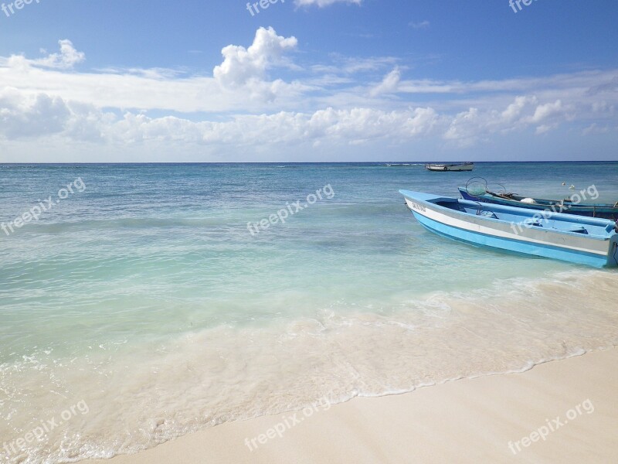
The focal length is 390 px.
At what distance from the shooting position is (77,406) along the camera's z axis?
4.56 m

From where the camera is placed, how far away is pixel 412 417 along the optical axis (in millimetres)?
4258

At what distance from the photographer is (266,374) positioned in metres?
5.26

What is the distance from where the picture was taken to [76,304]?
791cm

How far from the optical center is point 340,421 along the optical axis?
4.24 metres

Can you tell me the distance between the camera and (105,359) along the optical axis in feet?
18.6

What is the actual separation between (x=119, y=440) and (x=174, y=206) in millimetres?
21099

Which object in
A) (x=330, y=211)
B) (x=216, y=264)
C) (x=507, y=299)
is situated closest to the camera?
(x=507, y=299)

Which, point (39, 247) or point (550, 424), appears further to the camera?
point (39, 247)

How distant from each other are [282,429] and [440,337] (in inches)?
130

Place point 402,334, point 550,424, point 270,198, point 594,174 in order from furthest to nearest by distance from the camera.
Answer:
point 594,174 → point 270,198 → point 402,334 → point 550,424

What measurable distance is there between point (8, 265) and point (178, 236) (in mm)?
5321

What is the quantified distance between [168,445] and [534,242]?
11.9 metres

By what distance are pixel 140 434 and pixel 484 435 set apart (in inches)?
141

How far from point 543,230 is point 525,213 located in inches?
131

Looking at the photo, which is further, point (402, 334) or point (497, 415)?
point (402, 334)

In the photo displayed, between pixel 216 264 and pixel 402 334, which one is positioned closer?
pixel 402 334

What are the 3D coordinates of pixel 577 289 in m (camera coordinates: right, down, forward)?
(6.27, 1.34, 9.06)

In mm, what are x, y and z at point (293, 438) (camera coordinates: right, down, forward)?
(-156, 2133, 4020)

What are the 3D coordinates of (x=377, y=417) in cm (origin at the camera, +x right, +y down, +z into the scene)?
(75, 205, 428)

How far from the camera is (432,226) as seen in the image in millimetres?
15766

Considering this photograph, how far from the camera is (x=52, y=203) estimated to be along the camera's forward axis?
80.9ft

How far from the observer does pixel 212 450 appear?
12.6 feet
